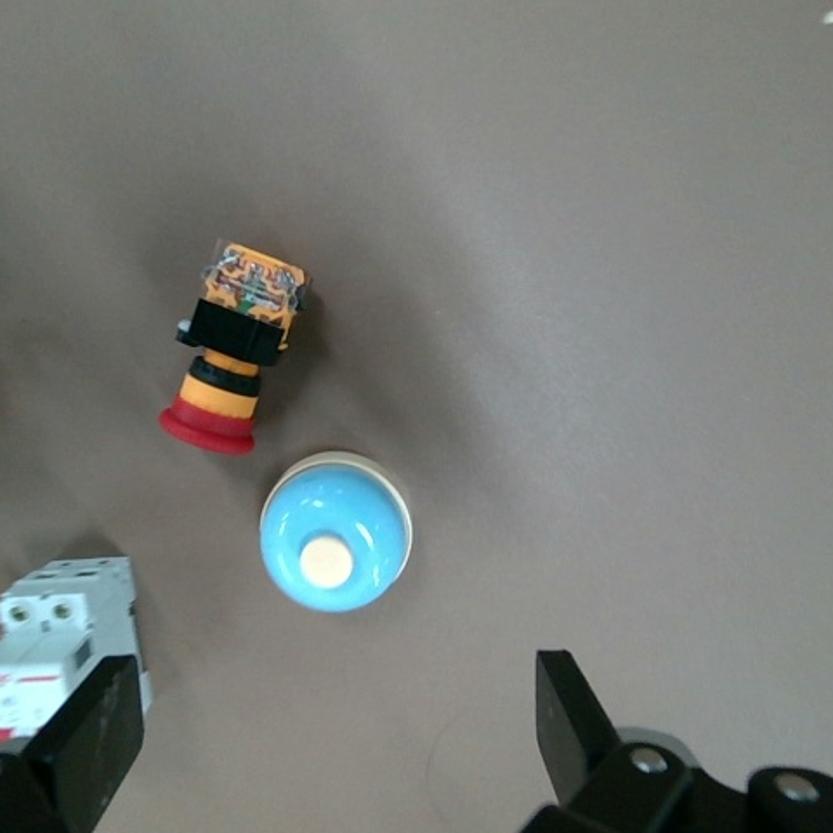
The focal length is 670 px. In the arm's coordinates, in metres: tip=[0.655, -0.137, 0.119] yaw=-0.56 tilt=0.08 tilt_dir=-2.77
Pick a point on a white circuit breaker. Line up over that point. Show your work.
White circuit breaker: at (68, 615)
Going straight down, the gripper lands at: (362, 535)
Offset right in the image ≈ -0.116 m
Offset up in the image ≈ -0.034 m
Image right, in the arm's axes = (cos(yaw), sin(yaw)) = (cos(-0.56), sin(-0.56)) = (0.847, -0.531)
Image up, in the arm's axes = (-sin(yaw), cos(yaw)) = (0.531, 0.847)
Move = offset right × image right + offset up × image up = -0.116 × (0.847, -0.531) + (-0.034) × (0.531, 0.847) = (-0.116, 0.033) m
Goal = tip + move = (0.655, -0.137) + (-0.116, 0.033) = (0.539, -0.104) m
Length of the move = √((-0.116)² + 0.033²) = 0.121 m
Lined up before moving (within 0.02 m)? 0.121 ≥ 0.02, so no
